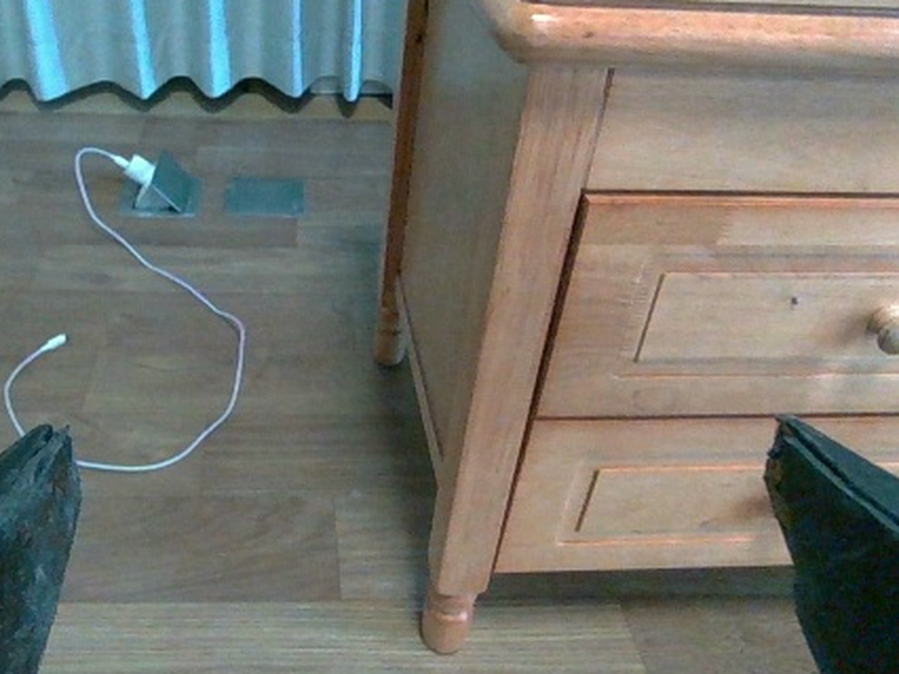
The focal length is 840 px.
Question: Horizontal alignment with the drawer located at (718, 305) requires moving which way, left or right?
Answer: right

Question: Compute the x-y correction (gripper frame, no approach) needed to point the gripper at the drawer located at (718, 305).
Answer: 208 millimeters right; 170 millimeters down

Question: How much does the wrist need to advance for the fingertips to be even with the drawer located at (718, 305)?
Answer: about 319 millimeters

